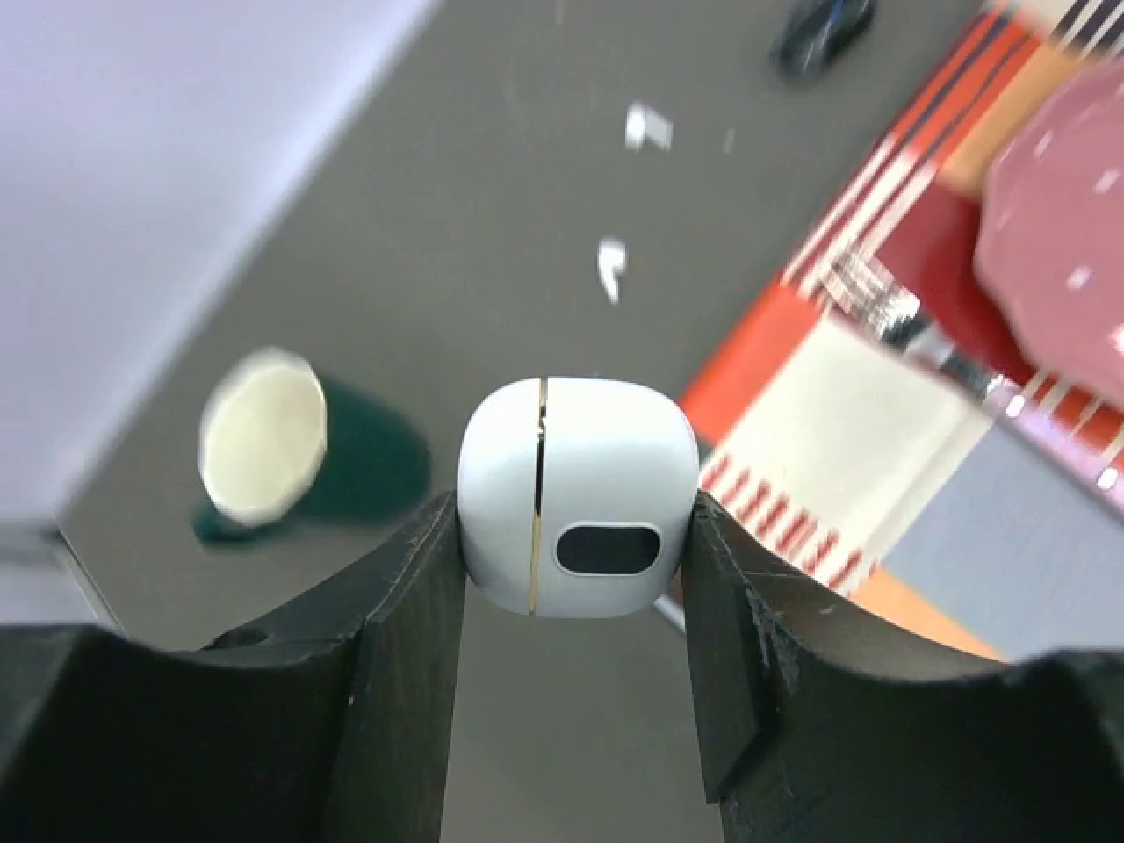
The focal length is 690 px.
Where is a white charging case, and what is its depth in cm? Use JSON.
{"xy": [580, 466], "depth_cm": 11.7}
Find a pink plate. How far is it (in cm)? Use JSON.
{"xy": [1051, 227], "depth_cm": 32.5}
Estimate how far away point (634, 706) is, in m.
0.352
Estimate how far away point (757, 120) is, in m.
0.415
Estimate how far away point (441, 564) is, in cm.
11.2
